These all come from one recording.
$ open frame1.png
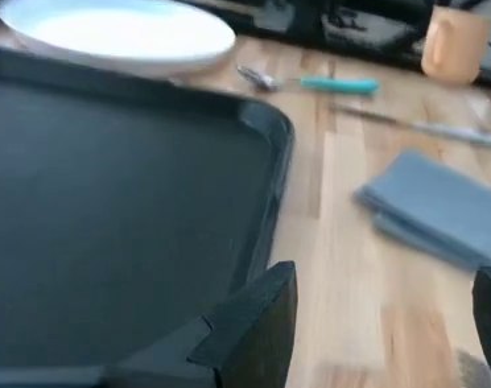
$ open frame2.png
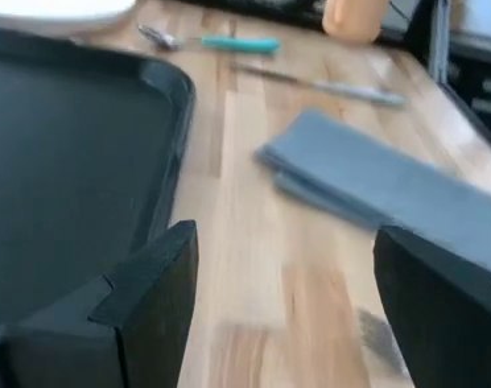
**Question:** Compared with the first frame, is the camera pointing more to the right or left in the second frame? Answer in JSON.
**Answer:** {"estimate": "right"}

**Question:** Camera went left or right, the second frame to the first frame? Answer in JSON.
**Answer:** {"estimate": "left"}

